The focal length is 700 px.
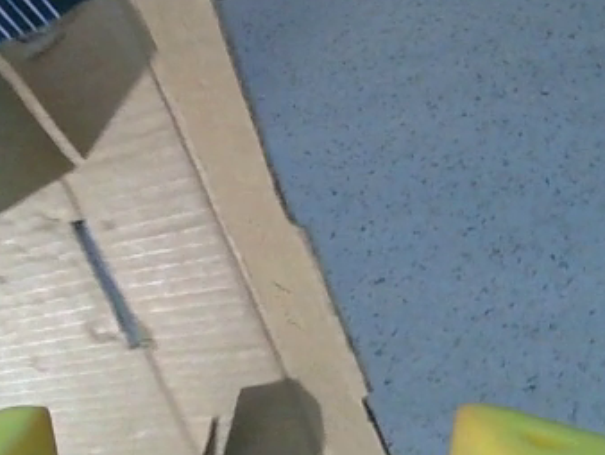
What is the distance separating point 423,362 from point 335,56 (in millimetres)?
247

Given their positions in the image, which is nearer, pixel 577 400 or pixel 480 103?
pixel 577 400

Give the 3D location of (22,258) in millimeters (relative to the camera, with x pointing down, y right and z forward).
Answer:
(9, -78, 189)

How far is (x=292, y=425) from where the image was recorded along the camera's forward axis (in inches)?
7.32

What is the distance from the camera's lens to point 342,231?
454 mm

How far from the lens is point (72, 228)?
0.179 meters

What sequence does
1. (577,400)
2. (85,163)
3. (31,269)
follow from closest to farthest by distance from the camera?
(85,163)
(31,269)
(577,400)

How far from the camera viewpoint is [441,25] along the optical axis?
505 mm

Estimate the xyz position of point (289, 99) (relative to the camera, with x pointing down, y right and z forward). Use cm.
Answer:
(-9.7, -1.1, 52.8)

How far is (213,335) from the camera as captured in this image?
7.11 inches

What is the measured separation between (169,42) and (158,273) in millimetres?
63

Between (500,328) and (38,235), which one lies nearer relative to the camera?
(38,235)

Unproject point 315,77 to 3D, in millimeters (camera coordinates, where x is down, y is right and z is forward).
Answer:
(-113, 10, 527)

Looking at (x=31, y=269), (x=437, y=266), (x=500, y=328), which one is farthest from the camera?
(x=437, y=266)

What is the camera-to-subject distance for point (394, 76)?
499mm

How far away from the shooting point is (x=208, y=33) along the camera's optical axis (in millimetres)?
119

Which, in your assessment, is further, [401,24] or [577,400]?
[401,24]

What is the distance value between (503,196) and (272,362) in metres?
0.281

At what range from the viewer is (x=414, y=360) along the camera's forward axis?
0.398m

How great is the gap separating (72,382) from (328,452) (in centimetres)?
7.8

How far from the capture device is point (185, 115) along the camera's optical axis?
0.493 feet

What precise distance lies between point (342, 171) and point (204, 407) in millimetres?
301
